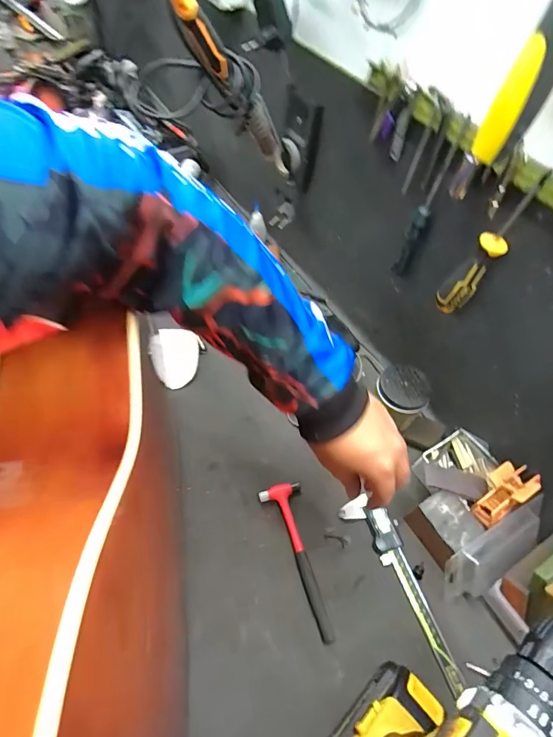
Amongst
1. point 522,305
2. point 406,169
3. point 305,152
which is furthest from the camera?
point 305,152

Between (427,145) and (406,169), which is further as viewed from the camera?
(406,169)

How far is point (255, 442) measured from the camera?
0.558 metres

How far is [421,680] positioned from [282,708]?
14.6 centimetres

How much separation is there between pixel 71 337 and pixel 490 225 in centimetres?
38.6

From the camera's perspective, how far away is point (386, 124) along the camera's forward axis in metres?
0.440

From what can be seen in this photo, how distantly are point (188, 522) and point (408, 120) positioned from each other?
529mm

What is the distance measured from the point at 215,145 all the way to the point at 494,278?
78.3 cm

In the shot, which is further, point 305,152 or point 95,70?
point 95,70

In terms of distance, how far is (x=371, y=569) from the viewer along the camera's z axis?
48.3cm

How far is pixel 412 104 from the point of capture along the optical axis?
1.308 feet

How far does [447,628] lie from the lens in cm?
49.3

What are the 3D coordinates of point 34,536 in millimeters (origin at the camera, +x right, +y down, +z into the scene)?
(-125, 87, 196)

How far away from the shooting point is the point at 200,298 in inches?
10.69

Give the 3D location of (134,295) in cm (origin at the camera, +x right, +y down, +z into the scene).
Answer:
(-10.7, -5.4, 28.6)

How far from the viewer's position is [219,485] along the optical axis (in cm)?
53.0

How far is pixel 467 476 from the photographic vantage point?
512 millimetres

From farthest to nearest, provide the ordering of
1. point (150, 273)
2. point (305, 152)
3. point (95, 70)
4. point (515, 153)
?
point (95, 70), point (305, 152), point (515, 153), point (150, 273)

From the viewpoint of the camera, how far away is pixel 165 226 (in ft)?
0.766

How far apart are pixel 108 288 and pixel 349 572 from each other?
1.395 ft

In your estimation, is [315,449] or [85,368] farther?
[315,449]

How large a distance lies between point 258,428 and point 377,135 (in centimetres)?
39.7

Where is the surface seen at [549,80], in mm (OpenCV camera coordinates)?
(185, -197, 279)
